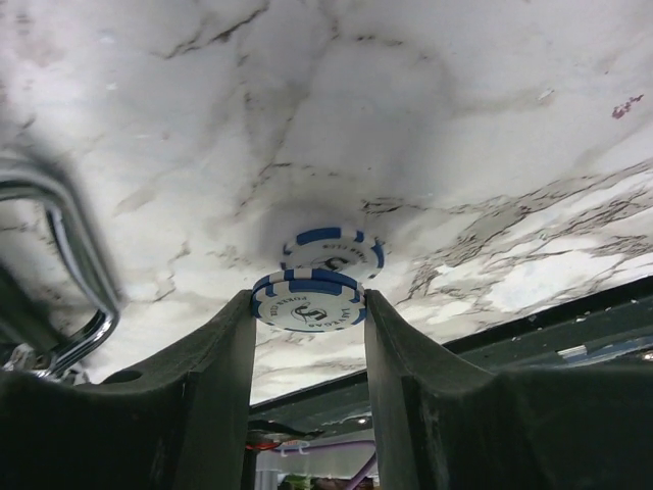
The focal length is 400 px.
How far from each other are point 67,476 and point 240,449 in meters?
0.08

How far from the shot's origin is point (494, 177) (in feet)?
0.40

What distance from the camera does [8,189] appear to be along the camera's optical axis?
10.1 cm

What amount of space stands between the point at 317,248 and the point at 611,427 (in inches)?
4.66

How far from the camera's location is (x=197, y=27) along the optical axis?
82 mm

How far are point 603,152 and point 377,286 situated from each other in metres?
0.10

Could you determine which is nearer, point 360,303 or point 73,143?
point 73,143

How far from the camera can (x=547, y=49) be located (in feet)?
0.29

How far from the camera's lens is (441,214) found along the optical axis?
13.5cm

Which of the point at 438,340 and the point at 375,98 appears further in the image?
the point at 438,340

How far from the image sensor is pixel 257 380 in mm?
288

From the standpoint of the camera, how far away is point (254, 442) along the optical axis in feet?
1.50

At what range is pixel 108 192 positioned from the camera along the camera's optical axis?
122 mm

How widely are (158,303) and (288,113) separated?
12.4 centimetres

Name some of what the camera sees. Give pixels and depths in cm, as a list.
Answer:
- pale chip [308,303]: 13.4 cm
- marble table [203,123]: 10.2 cm

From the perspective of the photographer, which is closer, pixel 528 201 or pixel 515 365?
pixel 528 201

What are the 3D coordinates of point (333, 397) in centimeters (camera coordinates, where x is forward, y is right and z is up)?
(33.9, 0.3, -12.8)

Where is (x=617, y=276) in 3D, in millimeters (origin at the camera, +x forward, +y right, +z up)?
(173, 126, -13)
